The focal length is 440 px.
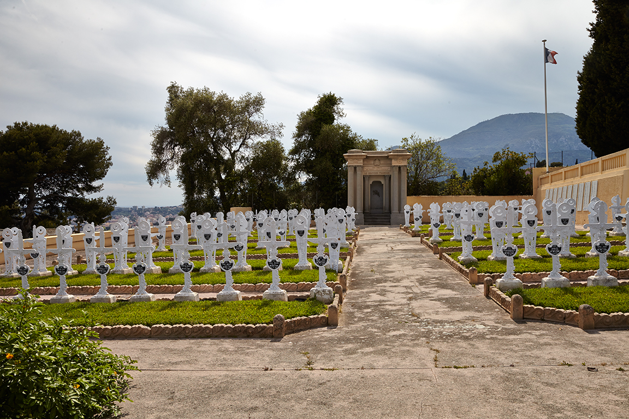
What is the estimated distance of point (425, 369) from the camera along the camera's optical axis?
18.5 feet

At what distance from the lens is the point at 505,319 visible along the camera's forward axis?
309 inches

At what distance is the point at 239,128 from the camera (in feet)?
131

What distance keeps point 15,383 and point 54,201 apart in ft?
113

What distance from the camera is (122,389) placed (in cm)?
524

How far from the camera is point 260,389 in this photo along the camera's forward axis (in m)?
5.21

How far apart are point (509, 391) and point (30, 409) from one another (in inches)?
187

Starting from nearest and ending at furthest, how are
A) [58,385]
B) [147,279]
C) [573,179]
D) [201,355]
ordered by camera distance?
[58,385] < [201,355] < [147,279] < [573,179]

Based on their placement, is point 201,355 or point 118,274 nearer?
point 201,355

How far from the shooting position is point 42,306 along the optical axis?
4.84 meters

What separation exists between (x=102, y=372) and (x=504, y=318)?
6541 mm

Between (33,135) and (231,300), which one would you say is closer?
(231,300)

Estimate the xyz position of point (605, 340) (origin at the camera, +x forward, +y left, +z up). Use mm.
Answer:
(6492, -4276, -1920)

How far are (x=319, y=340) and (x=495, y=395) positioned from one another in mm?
3017

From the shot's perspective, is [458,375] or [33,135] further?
[33,135]

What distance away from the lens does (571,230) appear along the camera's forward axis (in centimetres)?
1091

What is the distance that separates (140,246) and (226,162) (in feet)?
97.5

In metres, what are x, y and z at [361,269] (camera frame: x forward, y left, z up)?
(13.88, -1.48, -1.88)

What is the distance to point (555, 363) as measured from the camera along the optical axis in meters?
5.67

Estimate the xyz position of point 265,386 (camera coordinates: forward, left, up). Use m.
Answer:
(5.30, 0.59, -2.12)

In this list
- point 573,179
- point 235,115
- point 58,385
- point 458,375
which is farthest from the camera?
point 235,115

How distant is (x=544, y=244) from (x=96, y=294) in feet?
48.7

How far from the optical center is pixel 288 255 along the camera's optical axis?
55.3 feet
